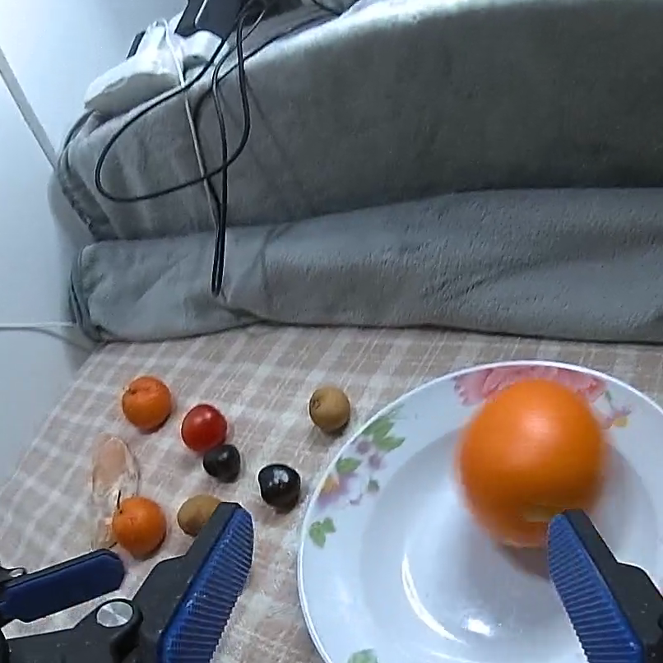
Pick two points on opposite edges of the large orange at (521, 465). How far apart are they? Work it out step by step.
Physical span ≈ 6.0 cm
Edges: (469, 507), (592, 411)
Span in the image = √((592 − 469)² + (507 − 411)²) = 156 px
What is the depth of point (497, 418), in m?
0.191
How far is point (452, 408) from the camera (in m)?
0.256
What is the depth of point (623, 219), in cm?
26.0
